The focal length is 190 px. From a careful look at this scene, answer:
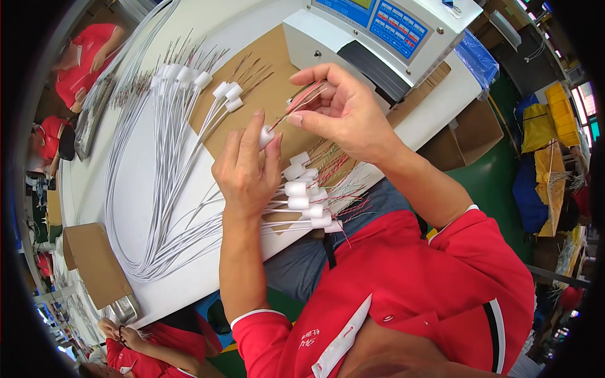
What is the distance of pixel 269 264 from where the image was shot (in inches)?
18.59

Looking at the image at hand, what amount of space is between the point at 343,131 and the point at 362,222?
34.1 centimetres

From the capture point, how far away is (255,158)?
212mm

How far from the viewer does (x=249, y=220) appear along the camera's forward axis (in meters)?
0.26

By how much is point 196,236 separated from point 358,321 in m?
0.34

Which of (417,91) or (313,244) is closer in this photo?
(417,91)

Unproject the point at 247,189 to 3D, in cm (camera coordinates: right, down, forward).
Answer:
(-7.0, 0.5, 21.4)

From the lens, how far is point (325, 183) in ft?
1.14

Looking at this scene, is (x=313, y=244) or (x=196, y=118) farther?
(x=313, y=244)

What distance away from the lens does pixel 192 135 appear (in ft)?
1.19

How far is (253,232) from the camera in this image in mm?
276

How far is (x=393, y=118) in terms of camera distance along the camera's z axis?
1.131ft

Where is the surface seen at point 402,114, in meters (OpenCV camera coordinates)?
(0.190, -0.145, 0.344)

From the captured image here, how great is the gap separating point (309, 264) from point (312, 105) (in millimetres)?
413

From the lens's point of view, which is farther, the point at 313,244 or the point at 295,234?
the point at 313,244

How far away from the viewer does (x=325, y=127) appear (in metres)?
0.18

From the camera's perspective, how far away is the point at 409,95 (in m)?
0.34

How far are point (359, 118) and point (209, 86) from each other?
0.37m

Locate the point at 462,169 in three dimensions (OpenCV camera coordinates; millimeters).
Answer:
(881, -90, 845)

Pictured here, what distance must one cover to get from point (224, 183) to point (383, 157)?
0.598 feet

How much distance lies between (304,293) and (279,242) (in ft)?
0.80
